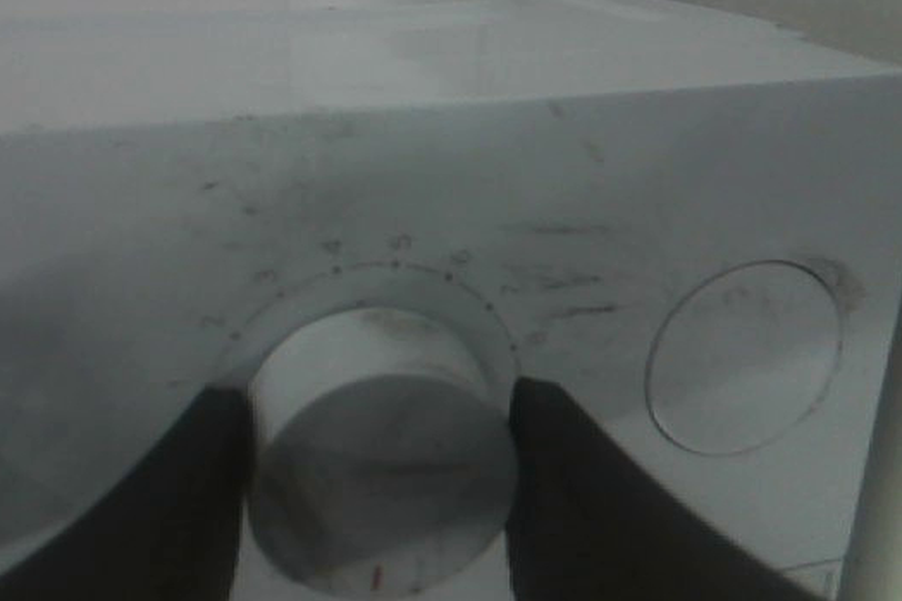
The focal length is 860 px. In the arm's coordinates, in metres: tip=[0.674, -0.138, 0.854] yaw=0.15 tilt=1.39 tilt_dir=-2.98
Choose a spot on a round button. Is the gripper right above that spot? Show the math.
Round button: pixel (746, 357)
Going straight down, the gripper lands at: (371, 448)
Gap right in the image ≈ -0.009 m, ignoring height (the point only appears right of the landing spot because of the viewpoint)
Gap up in the image ≈ 0.003 m
Image right, in the arm's axes = (cos(yaw), sin(yaw)) = (cos(0.15), sin(0.15)) = (0.989, 0.149)
Image up, in the arm's axes = (-sin(yaw), cos(yaw)) = (-0.149, 0.989)
Move = gap right × image right + gap up × image up = -0.009 × (0.989, 0.149) + 0.003 × (-0.149, 0.989) = (-0.009, 0.002) m
New position = tip + move = (0.674, -0.138) + (-0.009, 0.002) = (0.665, -0.136) m
Distance to move = √((-0.009)² + 0.002²) = 0.009 m
Lined up (within 0.02 m)? 0.009 < 0.02, so yes
